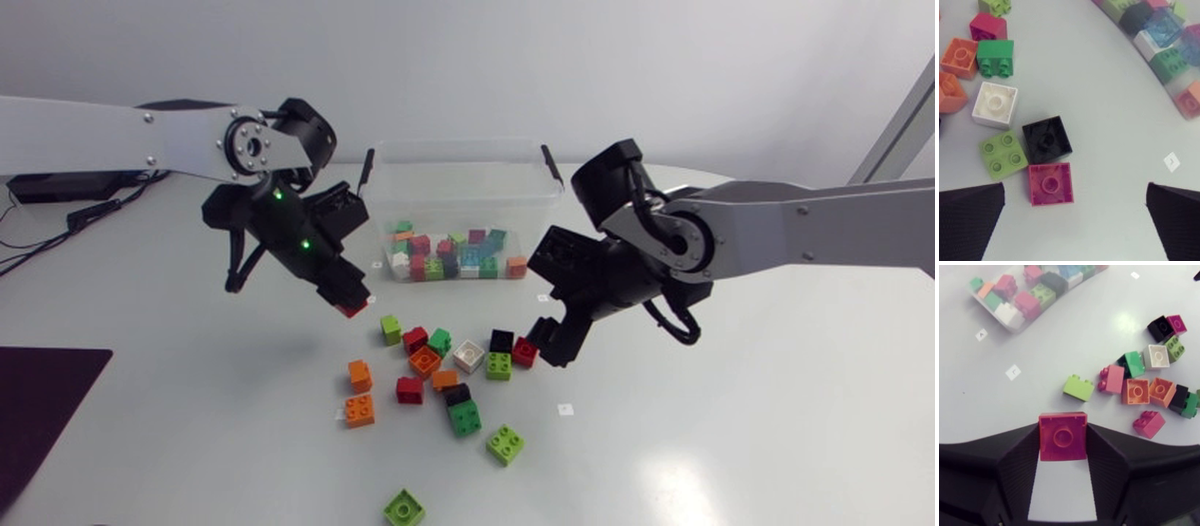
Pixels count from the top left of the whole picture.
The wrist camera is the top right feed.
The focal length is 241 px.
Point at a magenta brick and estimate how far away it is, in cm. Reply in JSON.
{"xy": [1049, 182], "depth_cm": 18.5}
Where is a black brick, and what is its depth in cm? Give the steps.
Position in the image: (1043, 139)
Edge pixels: (1039, 120), (1051, 161)
Size in the image = sqrt((1051 - 1039)**2 + (161 - 120)**2) = 43 px
Real size ~ 3.4 cm
Distance = focal length * real size / size in the image = 241 * 3.4 / 43 = 19.1 cm
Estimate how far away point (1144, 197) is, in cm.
21.1
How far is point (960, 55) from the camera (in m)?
0.198
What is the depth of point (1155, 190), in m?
0.094
